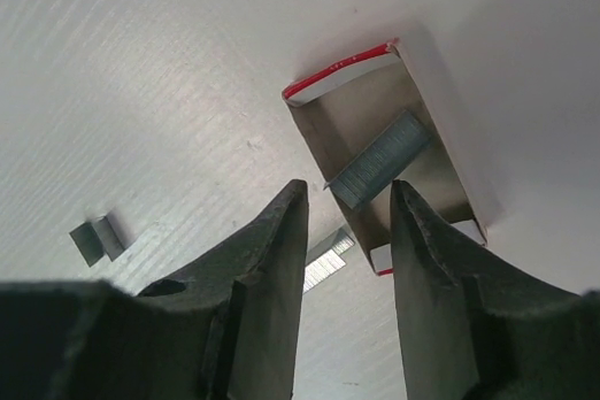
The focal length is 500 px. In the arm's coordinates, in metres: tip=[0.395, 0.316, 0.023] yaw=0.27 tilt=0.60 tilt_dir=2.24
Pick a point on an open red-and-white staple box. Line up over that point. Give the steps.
Open red-and-white staple box: at (322, 127)
Where the gripper would land: (349, 186)
Error right in the image ~ -0.010 m
Error up in the image ~ 0.015 m
Image right, in the arm's axes = (cos(yaw), sin(yaw)) = (cos(0.27), sin(0.27)) = (0.964, 0.267)
Image up, in the arm's axes = (-sin(yaw), cos(yaw)) = (-0.267, 0.964)
Move = error right * image right + error up * image up = -0.010 * (0.964, 0.267) + 0.015 * (-0.267, 0.964) = (-0.014, 0.012) m
New position = tip + move = (0.395, 0.316) + (-0.014, 0.012) = (0.381, 0.328) m
Distance to move = sqrt((-0.014)**2 + 0.012**2) = 0.018 m
Already lined up (within 0.02 m)? 0.018 < 0.02, so yes
